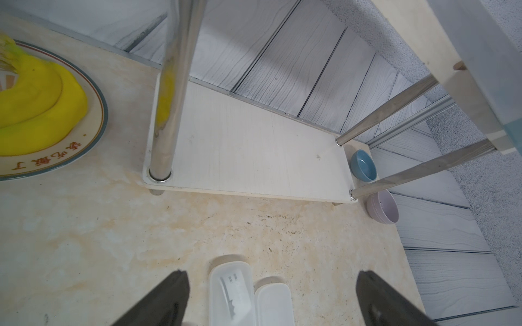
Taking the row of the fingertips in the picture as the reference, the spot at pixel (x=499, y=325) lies below it.
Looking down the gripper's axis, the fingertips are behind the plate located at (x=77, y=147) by 18 centimetres.
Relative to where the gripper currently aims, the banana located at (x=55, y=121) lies 26 centimetres left and 4 centimetres up.
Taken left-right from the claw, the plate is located 27 centimetres left.
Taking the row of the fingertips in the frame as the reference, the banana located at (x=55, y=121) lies above it.
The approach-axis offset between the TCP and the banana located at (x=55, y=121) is 16 centimetres.
